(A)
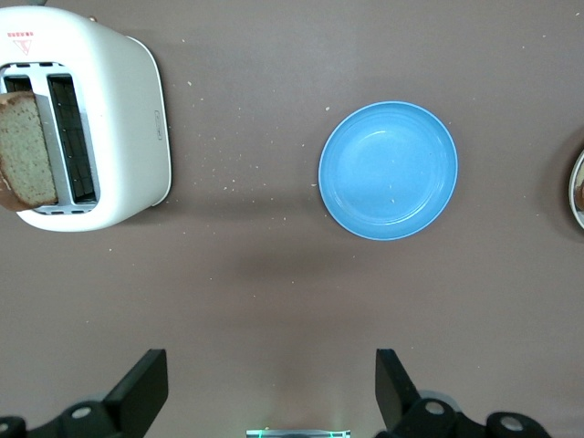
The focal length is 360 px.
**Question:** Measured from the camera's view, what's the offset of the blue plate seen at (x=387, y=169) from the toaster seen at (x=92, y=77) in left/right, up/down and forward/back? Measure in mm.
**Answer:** 334 right, 64 down, 177 forward

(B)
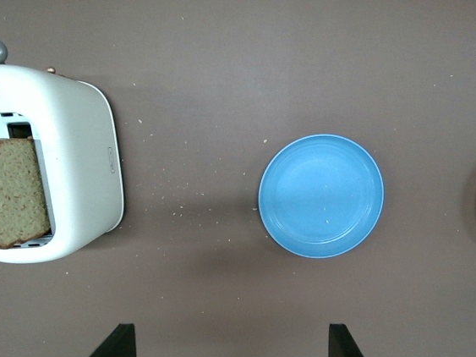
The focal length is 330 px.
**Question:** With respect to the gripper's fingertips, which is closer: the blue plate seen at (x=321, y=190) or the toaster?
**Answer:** toaster

